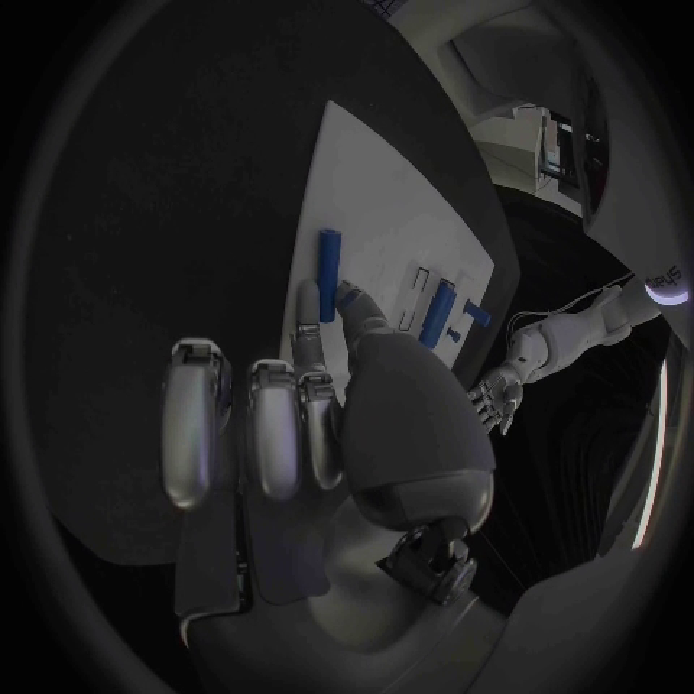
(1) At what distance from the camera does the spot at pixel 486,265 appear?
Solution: The spot at pixel 486,265 is at a depth of 29.2 cm.
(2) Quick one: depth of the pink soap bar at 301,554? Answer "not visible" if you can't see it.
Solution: not visible
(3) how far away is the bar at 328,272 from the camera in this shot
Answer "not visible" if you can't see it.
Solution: Measured from the camera, the bar at 328,272 is 12.4 cm away.
